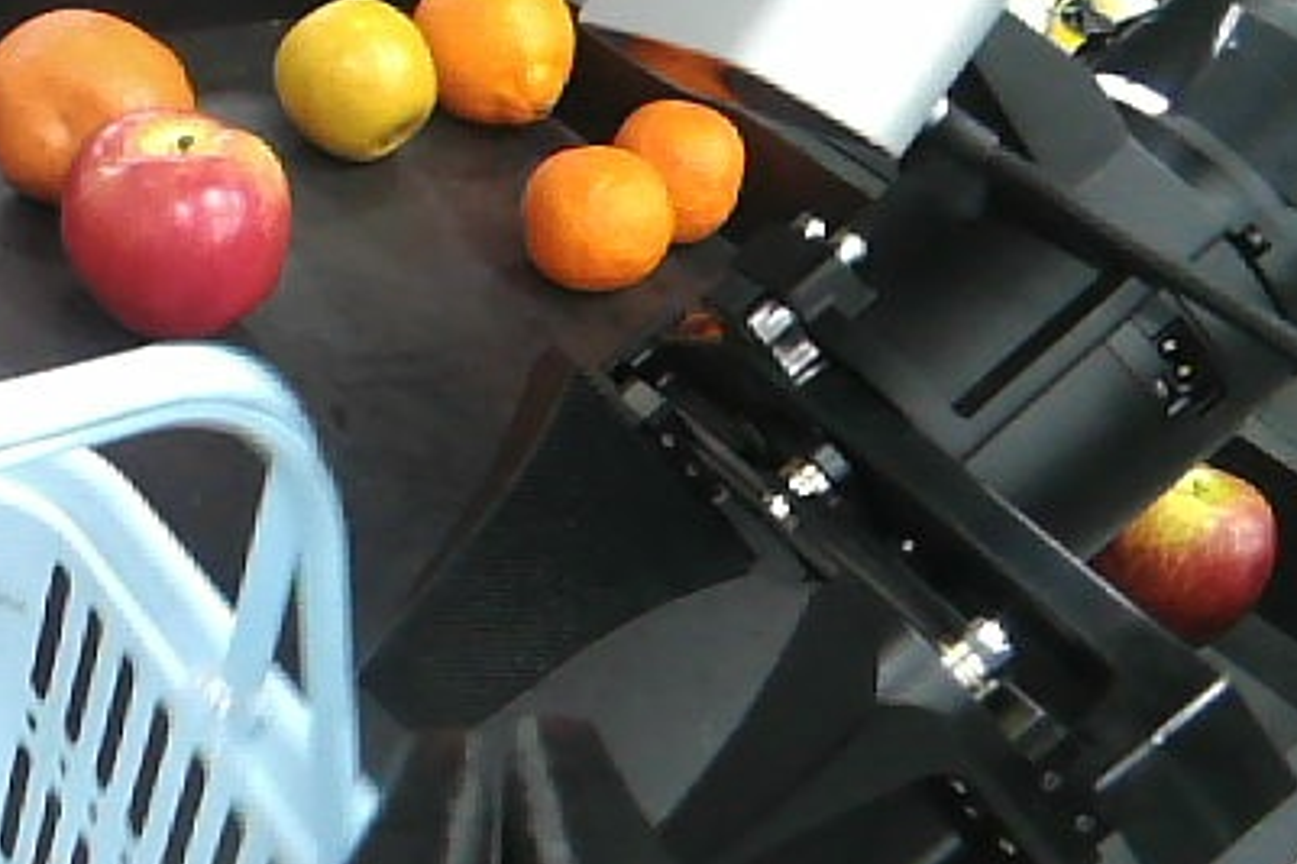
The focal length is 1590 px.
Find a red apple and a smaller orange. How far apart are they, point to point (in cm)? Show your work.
Red apple: at (173, 195), depth ≈ 62.8 cm
Smaller orange: at (596, 211), depth ≈ 75.4 cm
Gap in the image plane ≈ 17.5 cm
Depth gap = 75.4 - 62.8 = 12.6 cm
Distance = sqrt(gap in the image plane^2 + depth gap^2) = sqrt(17.5^2 + 12.6^2) = 21.6 cm
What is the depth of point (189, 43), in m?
0.905
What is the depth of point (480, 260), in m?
0.798
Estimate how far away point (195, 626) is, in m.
0.359
